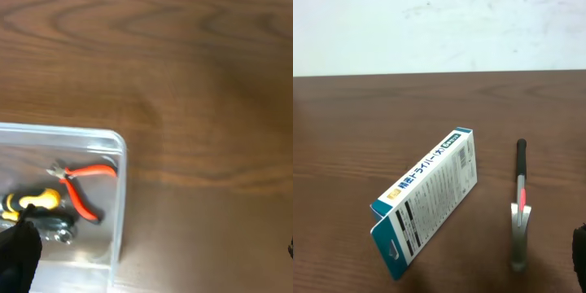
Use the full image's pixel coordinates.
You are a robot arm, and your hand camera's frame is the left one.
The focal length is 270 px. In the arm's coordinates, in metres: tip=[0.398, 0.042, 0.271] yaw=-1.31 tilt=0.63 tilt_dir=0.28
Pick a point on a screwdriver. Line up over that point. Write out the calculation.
Screwdriver: pixel (28, 200)
Where the gripper would land: (167, 210)
Error right in the picture: about -0.188 m
Error up in the picture: about 0.013 m
Picture right, in the arm's axes = (cos(yaw), sin(yaw)) = (cos(-1.31), sin(-1.31)) = (0.258, -0.966)
Picture up, in the arm's axes = (-sin(yaw), cos(yaw)) = (0.966, 0.258)
Move = error right * picture right + error up * picture up = -0.188 * (0.258, -0.966) + 0.013 * (0.966, 0.258) = (-0.036, 0.185) m
Target = tip + move = (0.398, 0.042) + (-0.036, 0.185) = (0.362, 0.227) m
Length of the move = sqrt((-0.036)^2 + 0.185^2) = 0.188 m
Lined up before moving (within 0.02 m)? 0.188 >= 0.02, so no
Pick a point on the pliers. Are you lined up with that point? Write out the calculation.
Pliers: pixel (94, 170)
Where the gripper would land: (167, 210)
Error right in the picture: about -0.104 m
Error up in the picture: about 0.056 m
Picture right, in the arm's axes = (cos(yaw), sin(yaw)) = (cos(-1.31), sin(-1.31)) = (0.258, -0.966)
Picture up, in the arm's axes = (-sin(yaw), cos(yaw)) = (0.966, 0.258)
Move = error right * picture right + error up * picture up = -0.104 * (0.258, -0.966) + 0.056 * (0.966, 0.258) = (0.027, 0.115) m
Target = tip + move = (0.398, 0.042) + (0.027, 0.115) = (0.425, 0.157) m
Length of the move = sqrt(0.027^2 + 0.115^2) = 0.118 m
Lined up (within 0.02 m)? 0.118 >= 0.02, so no
